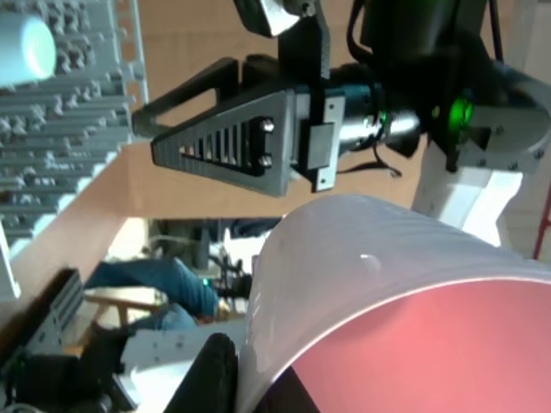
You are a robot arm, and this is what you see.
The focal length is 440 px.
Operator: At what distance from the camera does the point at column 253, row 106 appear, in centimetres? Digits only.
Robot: 23.2
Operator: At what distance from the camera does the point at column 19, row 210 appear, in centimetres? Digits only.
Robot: 45.8
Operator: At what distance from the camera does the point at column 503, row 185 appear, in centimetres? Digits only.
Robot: 32.6
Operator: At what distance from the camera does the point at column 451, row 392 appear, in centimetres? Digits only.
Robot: 11.4
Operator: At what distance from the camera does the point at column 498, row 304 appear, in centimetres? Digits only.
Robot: 10.5
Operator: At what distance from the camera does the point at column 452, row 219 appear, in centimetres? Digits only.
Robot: 34.3
